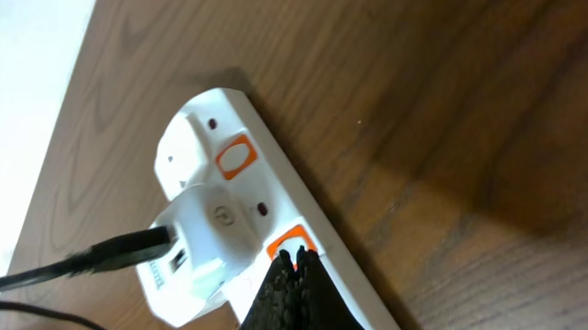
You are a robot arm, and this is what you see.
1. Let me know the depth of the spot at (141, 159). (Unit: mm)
267 mm
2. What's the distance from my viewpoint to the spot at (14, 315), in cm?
60.8 cm
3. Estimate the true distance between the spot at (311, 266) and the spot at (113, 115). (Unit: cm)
28.6 cm
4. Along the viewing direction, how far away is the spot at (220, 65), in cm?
20.0 cm
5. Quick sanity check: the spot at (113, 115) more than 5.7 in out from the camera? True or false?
true
